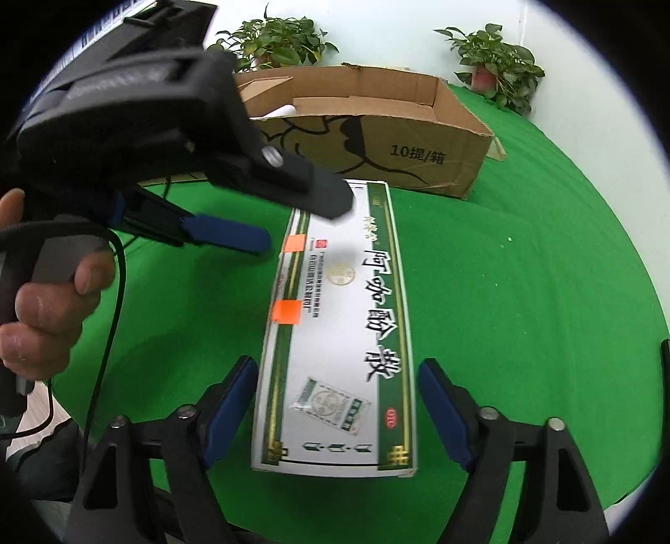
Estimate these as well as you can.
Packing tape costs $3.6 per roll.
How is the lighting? The scene is brightly and fairly evenly lit, with dark corners around the edge of the view.
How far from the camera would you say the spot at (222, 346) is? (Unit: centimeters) ~13.5 centimeters.
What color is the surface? Green
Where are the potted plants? They are behind the open cardboard box, near the wall.
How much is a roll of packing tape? $3.6 per roll
